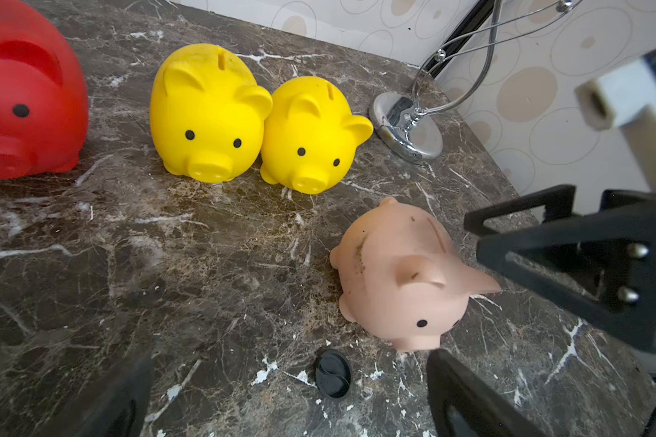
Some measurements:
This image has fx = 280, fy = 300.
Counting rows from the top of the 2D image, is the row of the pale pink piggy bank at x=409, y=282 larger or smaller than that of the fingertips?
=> smaller
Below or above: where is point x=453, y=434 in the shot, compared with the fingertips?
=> below
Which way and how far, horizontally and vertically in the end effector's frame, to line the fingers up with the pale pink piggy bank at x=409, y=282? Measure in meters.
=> right 0.086 m, down 0.043 m
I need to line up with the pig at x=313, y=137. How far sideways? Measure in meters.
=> right 0.024 m
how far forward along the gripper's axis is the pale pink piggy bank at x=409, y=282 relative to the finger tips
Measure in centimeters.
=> 8.9 cm
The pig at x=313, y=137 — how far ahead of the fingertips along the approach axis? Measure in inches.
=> 7.3 in
